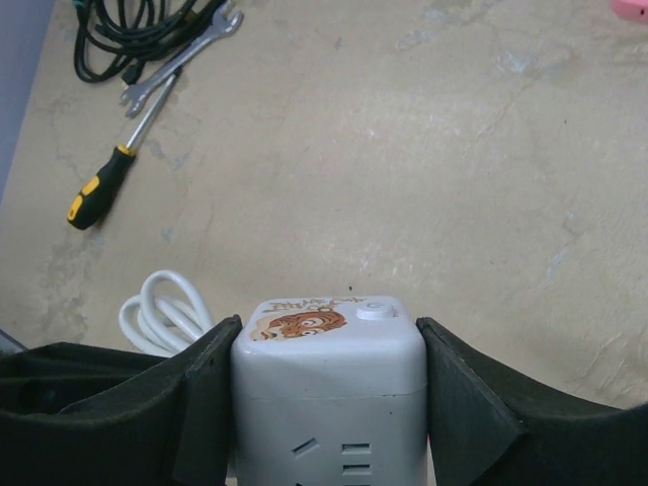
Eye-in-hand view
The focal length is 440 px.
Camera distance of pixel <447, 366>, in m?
0.110
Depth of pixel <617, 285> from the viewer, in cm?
23.7
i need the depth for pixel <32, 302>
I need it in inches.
20.9
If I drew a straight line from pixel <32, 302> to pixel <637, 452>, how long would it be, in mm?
618
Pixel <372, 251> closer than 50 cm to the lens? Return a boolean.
true
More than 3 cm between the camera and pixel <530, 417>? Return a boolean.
true
